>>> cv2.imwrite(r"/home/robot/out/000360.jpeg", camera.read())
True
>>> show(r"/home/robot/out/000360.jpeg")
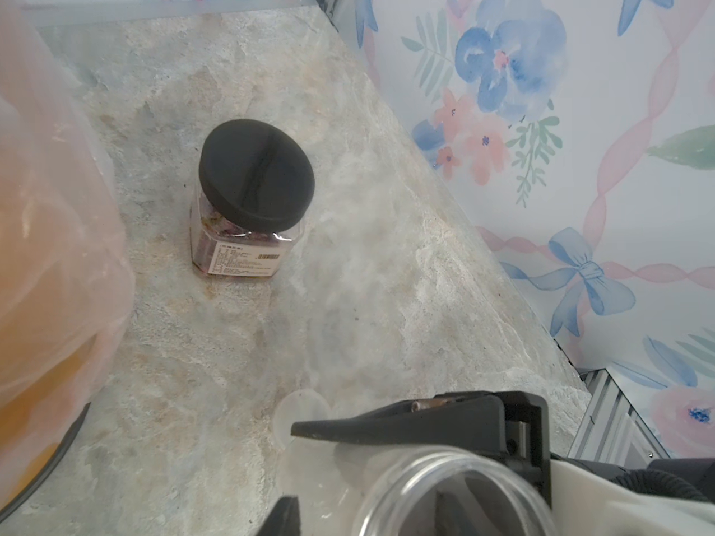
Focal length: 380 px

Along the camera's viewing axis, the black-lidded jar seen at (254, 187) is 28 cm out.
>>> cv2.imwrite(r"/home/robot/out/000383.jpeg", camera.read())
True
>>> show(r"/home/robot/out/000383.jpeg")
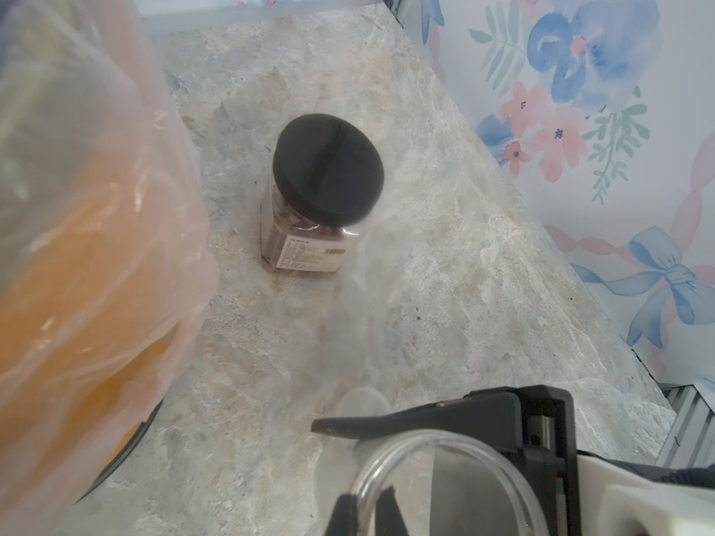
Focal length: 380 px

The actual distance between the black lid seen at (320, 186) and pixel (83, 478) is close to 20 cm.
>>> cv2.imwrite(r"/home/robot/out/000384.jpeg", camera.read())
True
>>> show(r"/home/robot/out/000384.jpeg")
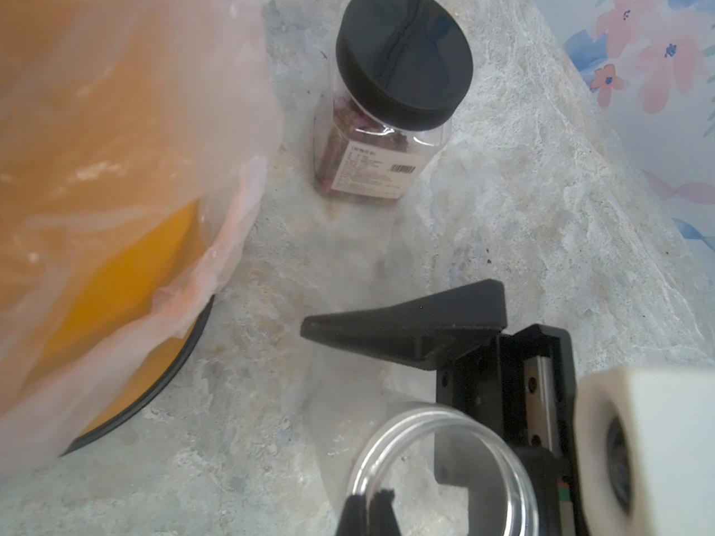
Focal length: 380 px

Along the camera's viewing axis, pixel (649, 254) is 41 cm out.
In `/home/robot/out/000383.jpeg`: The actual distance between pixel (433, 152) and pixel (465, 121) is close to 9 cm.
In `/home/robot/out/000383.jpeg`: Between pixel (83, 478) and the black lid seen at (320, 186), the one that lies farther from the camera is the black lid seen at (320, 186).
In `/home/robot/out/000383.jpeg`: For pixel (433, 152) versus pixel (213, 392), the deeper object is pixel (433, 152).
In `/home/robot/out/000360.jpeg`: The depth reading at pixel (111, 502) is 26 cm.
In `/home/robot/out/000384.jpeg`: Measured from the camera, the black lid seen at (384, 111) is 22 cm away.
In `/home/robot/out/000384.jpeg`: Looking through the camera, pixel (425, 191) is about 35 cm away.
